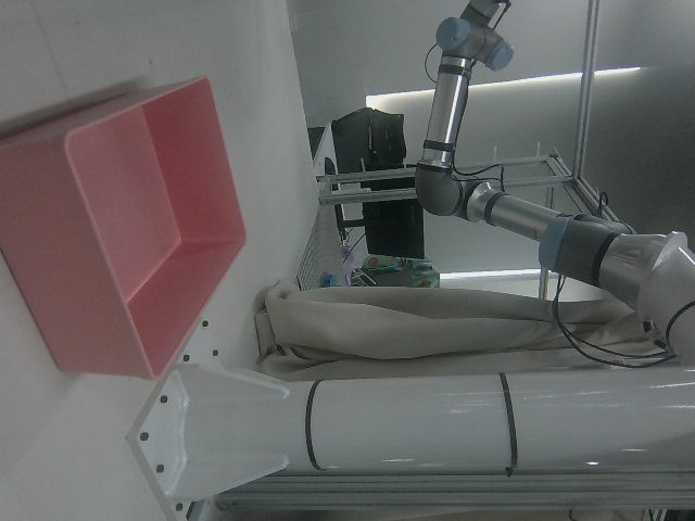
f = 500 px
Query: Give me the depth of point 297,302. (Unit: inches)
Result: Roughly 40.8 in
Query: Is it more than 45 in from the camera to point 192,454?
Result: No
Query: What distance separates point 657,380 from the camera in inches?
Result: Roughly 25.5 in
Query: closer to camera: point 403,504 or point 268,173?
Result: Point 403,504
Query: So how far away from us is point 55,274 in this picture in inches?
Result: Roughly 16.9 in
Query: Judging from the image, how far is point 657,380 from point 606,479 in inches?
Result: Roughly 7.4 in
